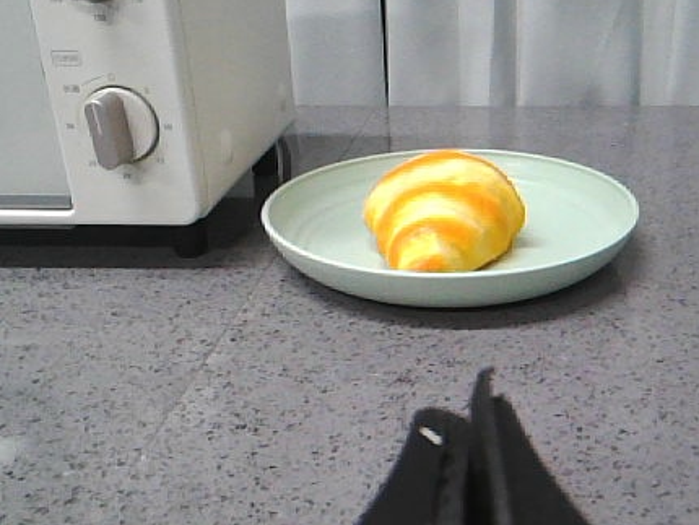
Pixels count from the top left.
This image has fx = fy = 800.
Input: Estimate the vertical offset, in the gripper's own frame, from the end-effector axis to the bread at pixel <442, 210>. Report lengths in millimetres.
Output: 46 mm down
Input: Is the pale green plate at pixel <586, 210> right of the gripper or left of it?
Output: right
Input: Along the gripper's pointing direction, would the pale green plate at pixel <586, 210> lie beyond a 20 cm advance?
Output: yes
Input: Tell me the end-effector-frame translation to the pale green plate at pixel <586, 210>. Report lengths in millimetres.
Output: 72 mm right, then 70 mm down, then 340 mm forward
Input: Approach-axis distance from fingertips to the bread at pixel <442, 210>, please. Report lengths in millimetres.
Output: 265 mm
